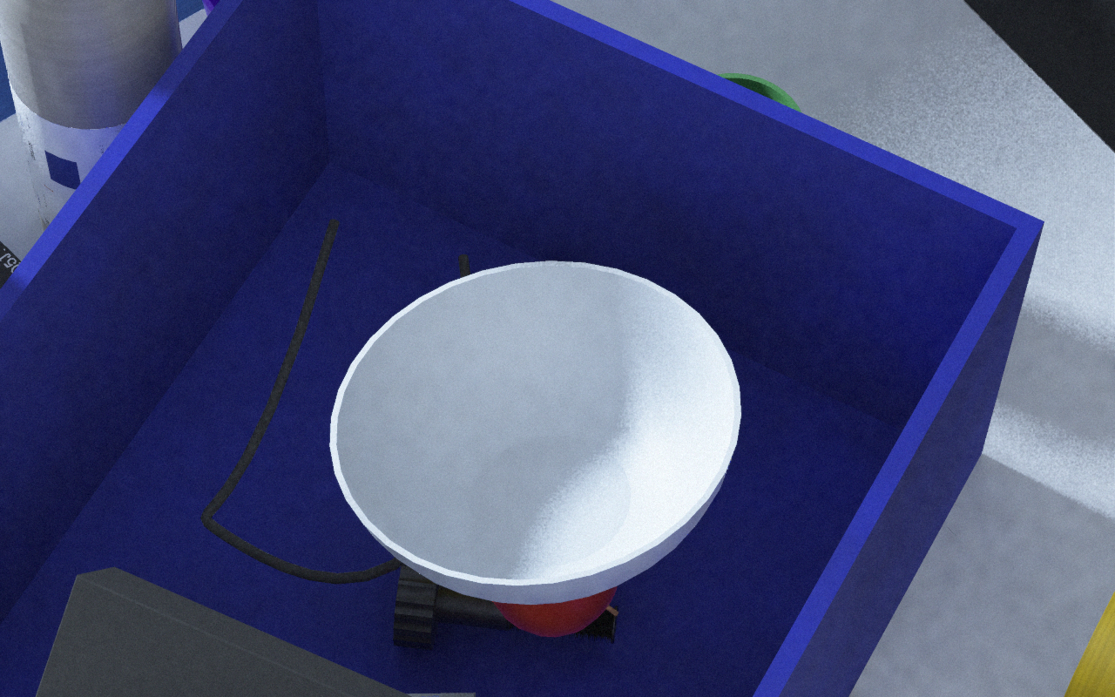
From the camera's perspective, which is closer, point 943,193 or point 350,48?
point 943,193

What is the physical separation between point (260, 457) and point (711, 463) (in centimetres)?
30.6

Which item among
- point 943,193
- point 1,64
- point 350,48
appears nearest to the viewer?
point 943,193

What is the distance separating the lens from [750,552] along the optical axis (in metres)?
1.611

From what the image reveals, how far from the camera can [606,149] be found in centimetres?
158.0

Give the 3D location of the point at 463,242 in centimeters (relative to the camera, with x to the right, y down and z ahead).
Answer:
(-5.1, -5.7, 170.6)

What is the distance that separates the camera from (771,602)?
1.596m

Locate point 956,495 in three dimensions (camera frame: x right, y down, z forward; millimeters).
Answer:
(205, 76, 1621)

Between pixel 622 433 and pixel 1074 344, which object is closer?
pixel 622 433

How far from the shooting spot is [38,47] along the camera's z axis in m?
1.503

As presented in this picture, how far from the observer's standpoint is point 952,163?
5.714 ft

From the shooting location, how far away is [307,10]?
160.1cm

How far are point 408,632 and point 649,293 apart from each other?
8.69 inches

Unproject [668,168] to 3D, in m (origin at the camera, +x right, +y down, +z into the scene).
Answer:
(0.055, -0.089, 1.565)

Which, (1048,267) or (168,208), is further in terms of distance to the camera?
(1048,267)

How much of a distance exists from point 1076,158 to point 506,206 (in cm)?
32.4

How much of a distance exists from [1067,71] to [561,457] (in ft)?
1.758

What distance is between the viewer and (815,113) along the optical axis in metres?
1.757

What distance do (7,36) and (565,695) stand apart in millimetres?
424

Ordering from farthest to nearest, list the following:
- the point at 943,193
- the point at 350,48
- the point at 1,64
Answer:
1. the point at 1,64
2. the point at 350,48
3. the point at 943,193

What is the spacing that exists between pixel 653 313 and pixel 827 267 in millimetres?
136

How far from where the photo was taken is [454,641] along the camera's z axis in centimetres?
158.2

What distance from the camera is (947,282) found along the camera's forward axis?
4.988ft
